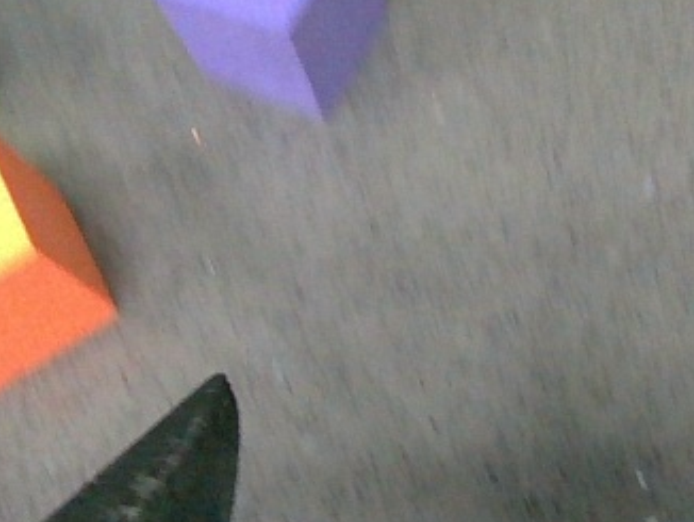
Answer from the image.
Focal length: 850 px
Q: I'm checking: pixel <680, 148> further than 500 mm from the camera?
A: No
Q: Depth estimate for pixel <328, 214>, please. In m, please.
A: 0.327 m
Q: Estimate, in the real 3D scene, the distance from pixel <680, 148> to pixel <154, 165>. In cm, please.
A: 20.5 cm
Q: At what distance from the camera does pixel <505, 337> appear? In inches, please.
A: 11.7 in
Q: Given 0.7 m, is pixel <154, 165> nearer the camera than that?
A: Yes
